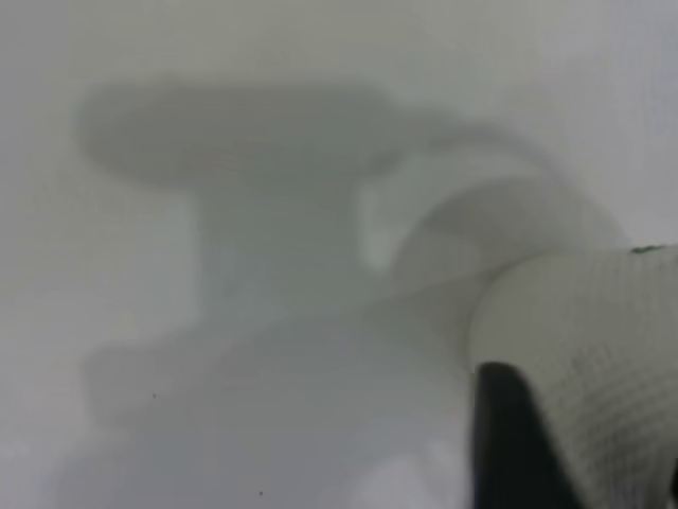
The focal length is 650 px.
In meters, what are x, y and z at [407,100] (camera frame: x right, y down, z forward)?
(0.021, -0.055, 0.221)

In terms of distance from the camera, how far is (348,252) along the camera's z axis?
0.222m

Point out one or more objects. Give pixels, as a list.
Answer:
- ribbed wall (592,339)

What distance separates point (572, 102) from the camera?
0.230 meters

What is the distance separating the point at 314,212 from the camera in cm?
21.9

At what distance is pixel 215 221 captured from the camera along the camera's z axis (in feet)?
0.702

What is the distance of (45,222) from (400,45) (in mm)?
129

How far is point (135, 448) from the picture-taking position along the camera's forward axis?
216mm

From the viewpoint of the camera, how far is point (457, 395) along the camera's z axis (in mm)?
232

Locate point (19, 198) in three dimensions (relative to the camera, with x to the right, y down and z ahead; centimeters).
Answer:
(-10.2, -2.0, 20.4)

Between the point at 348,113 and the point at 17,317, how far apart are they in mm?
125

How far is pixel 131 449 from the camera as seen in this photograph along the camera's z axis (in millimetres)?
216

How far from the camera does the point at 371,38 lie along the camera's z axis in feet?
0.715

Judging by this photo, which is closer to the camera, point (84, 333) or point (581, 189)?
point (84, 333)

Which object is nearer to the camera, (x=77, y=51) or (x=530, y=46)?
(x=77, y=51)

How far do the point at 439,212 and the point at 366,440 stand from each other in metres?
0.084

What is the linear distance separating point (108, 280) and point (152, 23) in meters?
0.083
